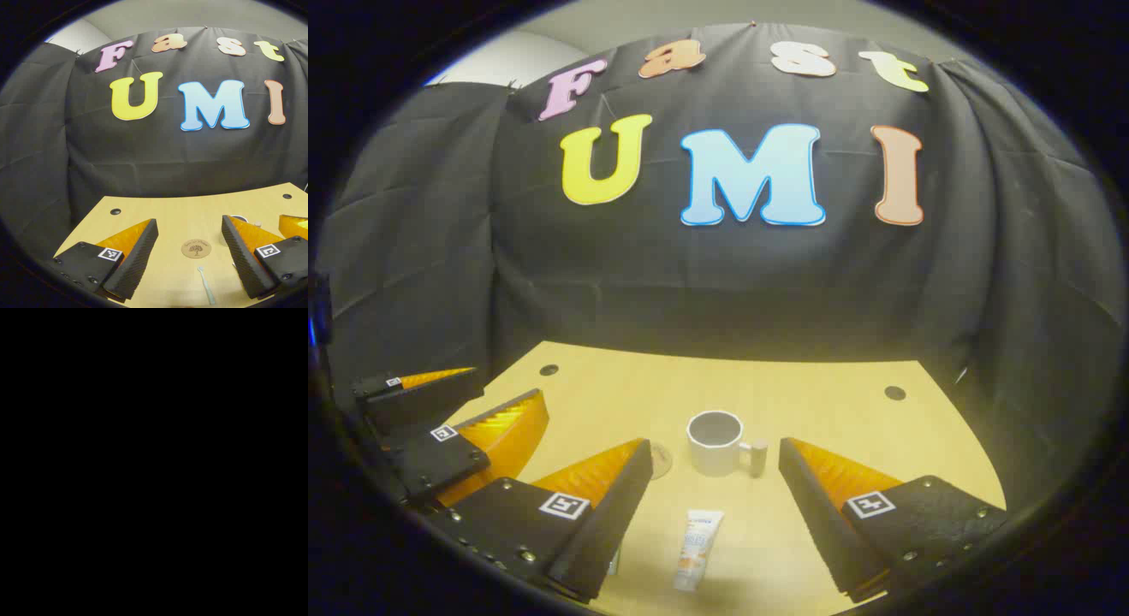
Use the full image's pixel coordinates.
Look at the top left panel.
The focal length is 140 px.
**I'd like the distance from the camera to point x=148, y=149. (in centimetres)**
69.6 cm

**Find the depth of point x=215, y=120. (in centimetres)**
57.4 cm

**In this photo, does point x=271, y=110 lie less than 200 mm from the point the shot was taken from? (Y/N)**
N

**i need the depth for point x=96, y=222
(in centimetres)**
53.8 cm

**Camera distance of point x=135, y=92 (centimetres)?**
64.7 cm

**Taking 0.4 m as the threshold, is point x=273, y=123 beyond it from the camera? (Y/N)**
Y

